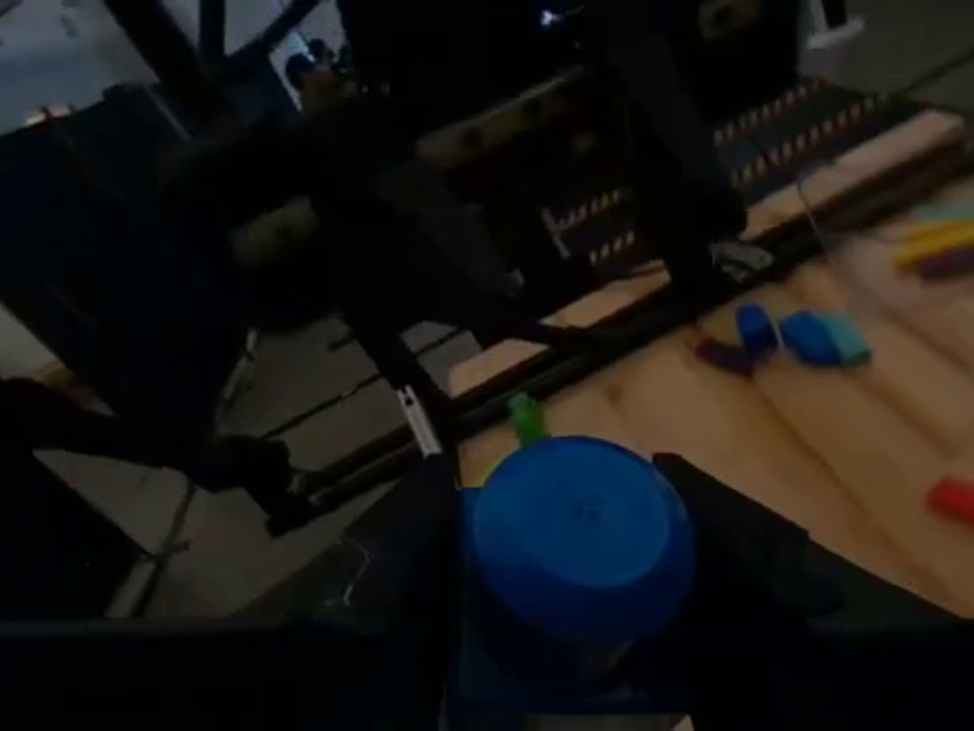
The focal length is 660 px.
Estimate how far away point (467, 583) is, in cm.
8.1
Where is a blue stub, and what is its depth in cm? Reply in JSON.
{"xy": [579, 526], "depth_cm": 7.9}
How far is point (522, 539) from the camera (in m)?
0.078
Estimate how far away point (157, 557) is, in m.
2.833
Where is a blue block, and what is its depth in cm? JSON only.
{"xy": [755, 325], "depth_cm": 68.3}
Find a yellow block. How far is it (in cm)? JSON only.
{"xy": [958, 236], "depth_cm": 66.5}
